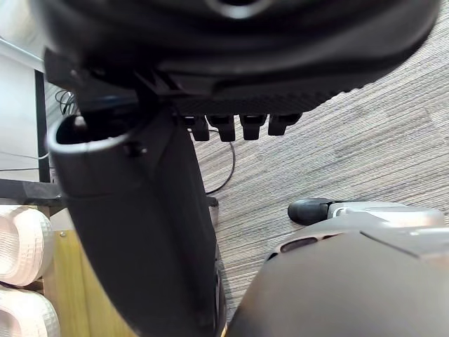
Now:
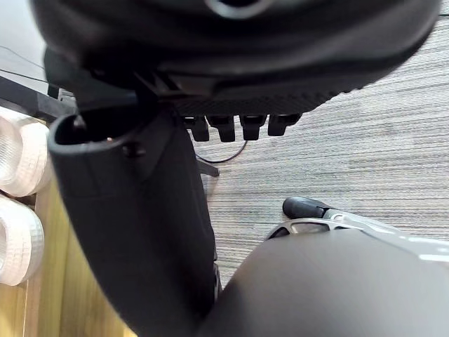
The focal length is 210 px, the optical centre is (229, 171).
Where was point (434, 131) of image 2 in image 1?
[402, 99]
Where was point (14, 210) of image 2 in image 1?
[23, 299]
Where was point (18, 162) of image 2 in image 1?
[17, 252]
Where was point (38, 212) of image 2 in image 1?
[48, 294]
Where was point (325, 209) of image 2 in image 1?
[328, 204]
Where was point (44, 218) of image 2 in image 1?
[55, 299]
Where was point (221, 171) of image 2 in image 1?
[219, 199]
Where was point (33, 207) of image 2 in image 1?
[41, 291]
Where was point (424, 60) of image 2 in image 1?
hidden
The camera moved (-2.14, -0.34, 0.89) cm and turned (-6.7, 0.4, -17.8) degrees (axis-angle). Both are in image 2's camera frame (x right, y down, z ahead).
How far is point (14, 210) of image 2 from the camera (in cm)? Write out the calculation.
In image 1: (23, 299)
Lens distortion: too large to triangulate
Estimated depth ≈ 20.3 cm
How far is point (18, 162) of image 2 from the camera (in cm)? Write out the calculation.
In image 1: (17, 252)
Lens distortion: too large to triangulate
Estimated depth ≈ 20.2 cm
